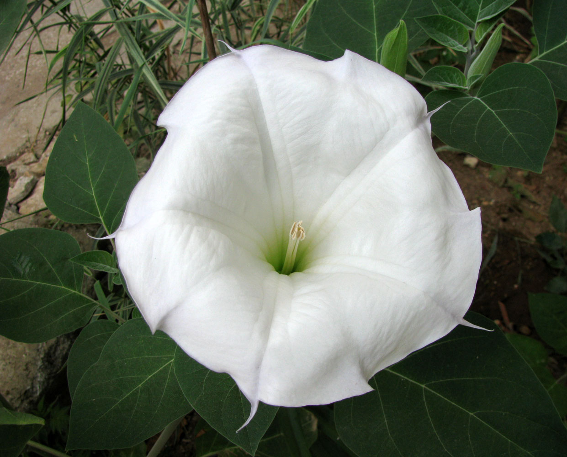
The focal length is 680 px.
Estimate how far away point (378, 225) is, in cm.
29.3
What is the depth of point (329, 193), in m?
0.318
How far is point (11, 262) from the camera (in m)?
0.355
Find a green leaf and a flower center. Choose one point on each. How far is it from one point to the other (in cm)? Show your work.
Green leaf: at (127, 391), depth: about 33.4 cm
Flower center: at (292, 247), depth: about 31.8 cm
Difference in the image plane: about 10.9 cm
Depth difference = 33.4 - 31.8 = 1.6 cm
Distance = sqrt(difference in the image plane^2 + depth difference^2) = sqrt(10.9^2 + 1.6^2) = 11.0 cm
